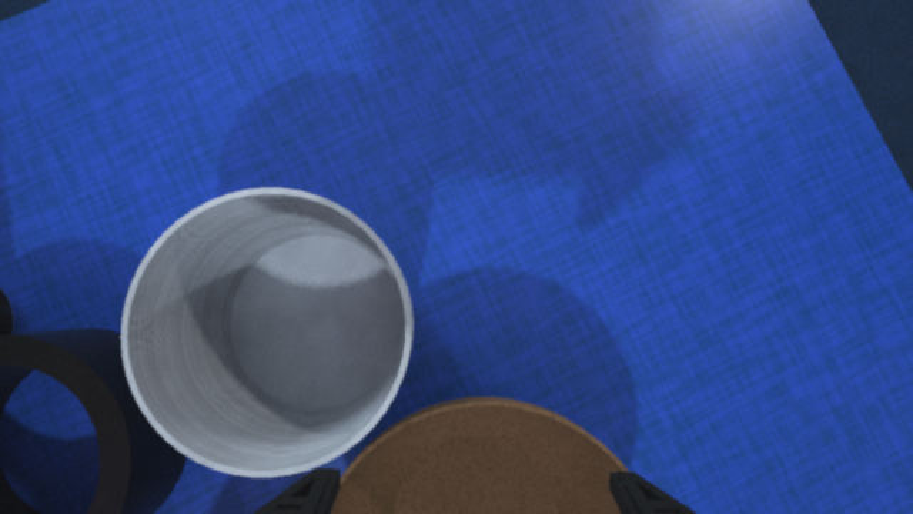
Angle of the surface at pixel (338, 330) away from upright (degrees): 90°
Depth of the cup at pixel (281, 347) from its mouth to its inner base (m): 0.07 m
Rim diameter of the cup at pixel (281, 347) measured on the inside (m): 0.09 m
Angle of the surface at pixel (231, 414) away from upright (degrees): 5°
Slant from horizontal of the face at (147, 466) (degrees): 90°
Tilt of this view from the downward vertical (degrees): 5°
